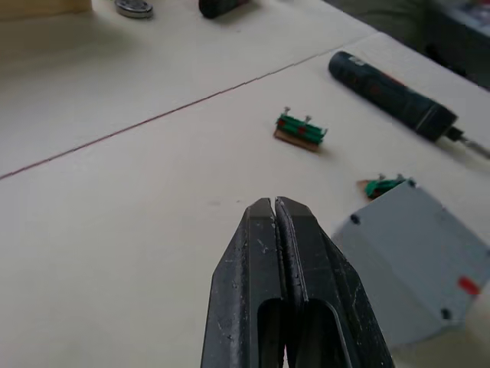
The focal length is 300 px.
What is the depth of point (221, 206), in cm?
22.7
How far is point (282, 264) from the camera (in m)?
0.068
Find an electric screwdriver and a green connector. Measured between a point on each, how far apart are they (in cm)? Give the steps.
Electric screwdriver: at (426, 116), depth ≈ 35.2 cm
Green connector: at (307, 132), depth ≈ 29.4 cm
Gap across the image ≈ 15.6 cm
Depth gap = 35.2 - 29.4 = 5.8 cm
Straight-line distance = √(gap across the image² + depth gap²) = √(15.6² + 5.8²) = 16.6 cm
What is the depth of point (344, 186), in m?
0.276
